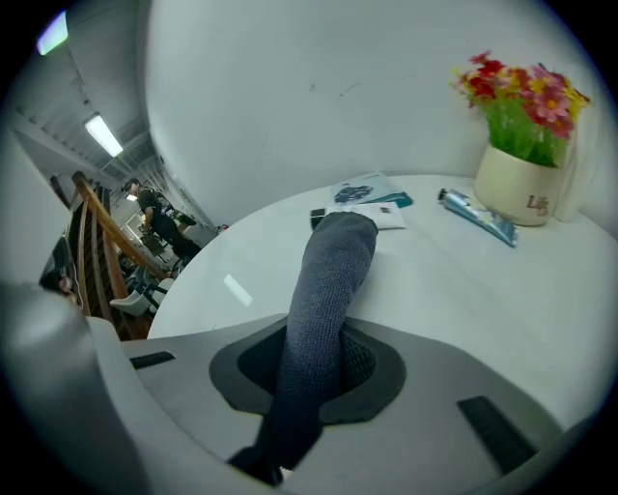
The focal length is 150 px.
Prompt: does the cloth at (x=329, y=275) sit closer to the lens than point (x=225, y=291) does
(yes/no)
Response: Yes.

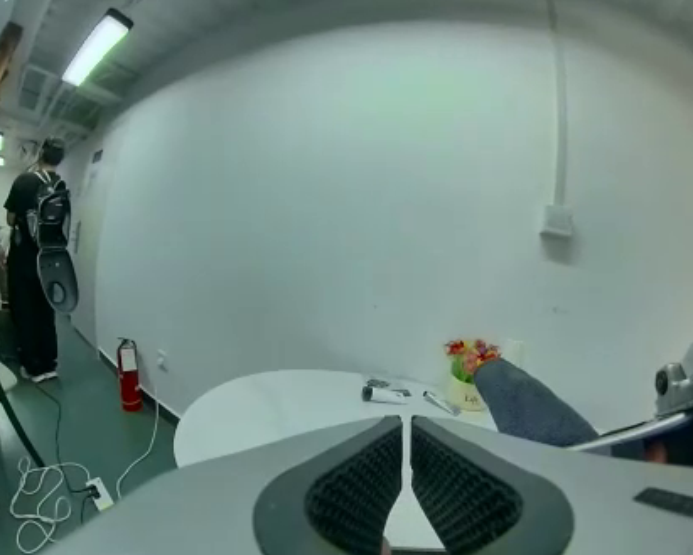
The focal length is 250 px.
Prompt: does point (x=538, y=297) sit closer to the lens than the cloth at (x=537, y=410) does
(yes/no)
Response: No.

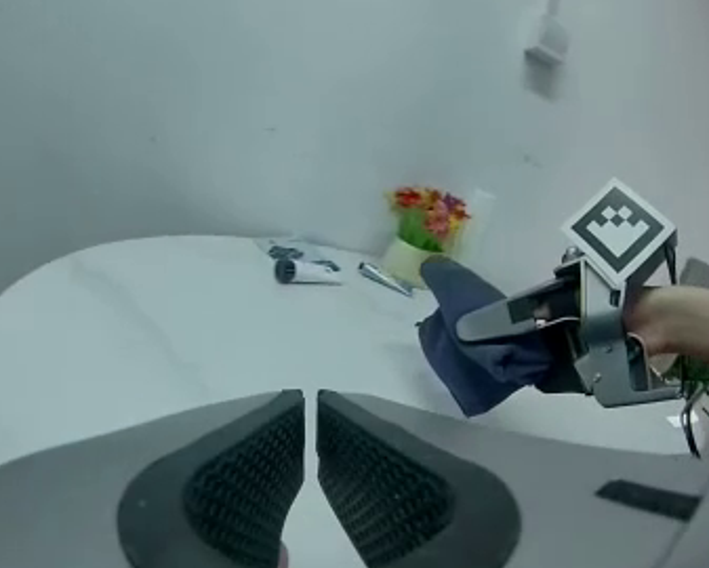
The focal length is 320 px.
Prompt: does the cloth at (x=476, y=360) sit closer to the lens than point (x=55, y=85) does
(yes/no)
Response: Yes.

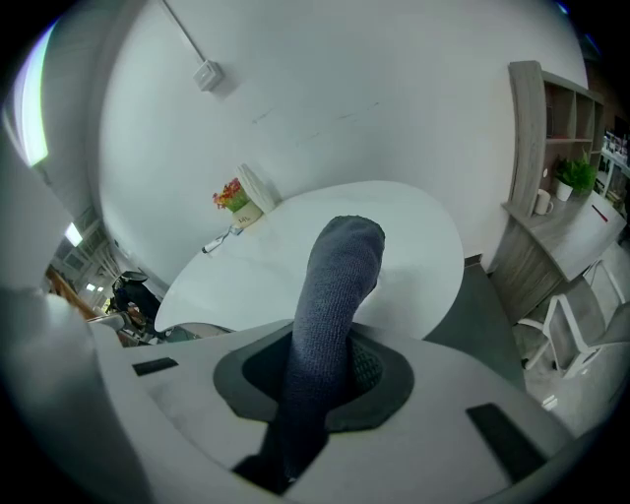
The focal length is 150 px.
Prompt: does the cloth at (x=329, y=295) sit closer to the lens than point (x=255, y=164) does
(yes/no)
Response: Yes.

